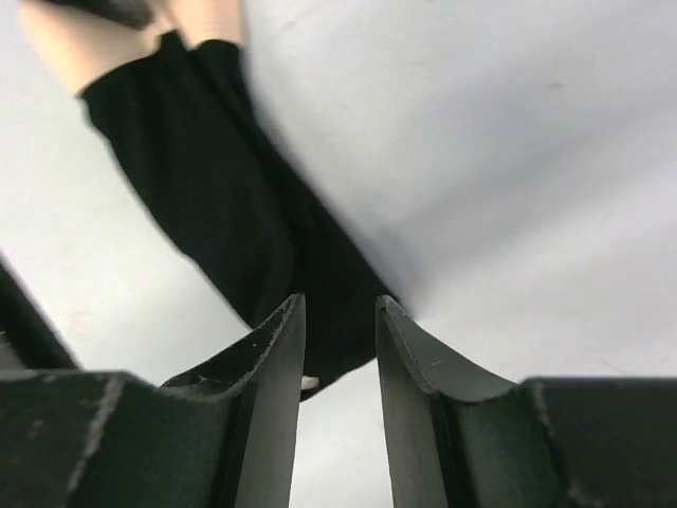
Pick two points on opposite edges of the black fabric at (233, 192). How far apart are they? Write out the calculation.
Real span: about 19.3 cm
Edge pixels: (147, 58), (347, 371)
Span in pixels = sqrt((347 - 147)^2 + (371 - 58)^2) = 371 px
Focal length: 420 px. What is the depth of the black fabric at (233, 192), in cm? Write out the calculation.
Distance = focal length * real span / span in pixels = 420 * 19.3 / 371 = 21.8 cm
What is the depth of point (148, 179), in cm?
21.2
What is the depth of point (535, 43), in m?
0.192
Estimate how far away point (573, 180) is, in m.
0.207
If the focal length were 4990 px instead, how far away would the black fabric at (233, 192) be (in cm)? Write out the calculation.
Distance = focal length * real span / span in pixels = 4990 * 19.3 / 371 = 259.6 cm
